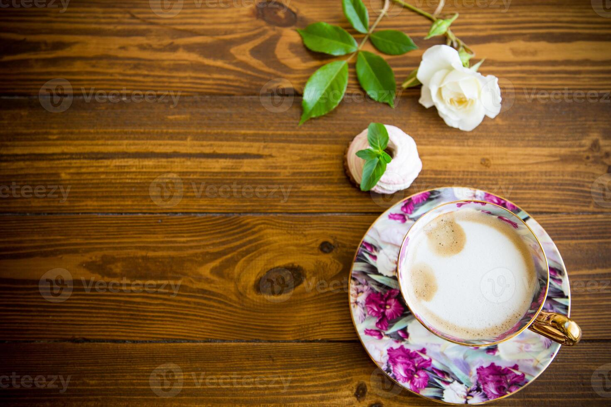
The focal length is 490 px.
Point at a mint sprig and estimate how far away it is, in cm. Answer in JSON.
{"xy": [374, 156], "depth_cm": 31.7}
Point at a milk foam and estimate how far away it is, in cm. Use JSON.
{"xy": [469, 275], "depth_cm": 30.4}
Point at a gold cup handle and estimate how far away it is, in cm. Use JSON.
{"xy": [556, 327], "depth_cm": 28.2}
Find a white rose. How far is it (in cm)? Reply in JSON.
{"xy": [457, 89], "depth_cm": 33.7}
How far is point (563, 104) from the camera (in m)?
0.368
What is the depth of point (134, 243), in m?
0.360
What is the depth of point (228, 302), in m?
0.356
